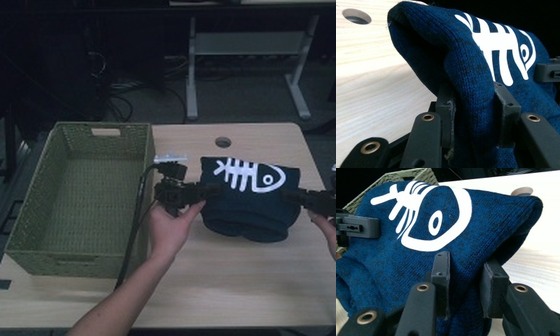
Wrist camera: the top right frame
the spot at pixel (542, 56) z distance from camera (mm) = 202
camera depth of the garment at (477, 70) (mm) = 80
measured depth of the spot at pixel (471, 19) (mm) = 110
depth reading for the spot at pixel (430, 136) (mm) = 58
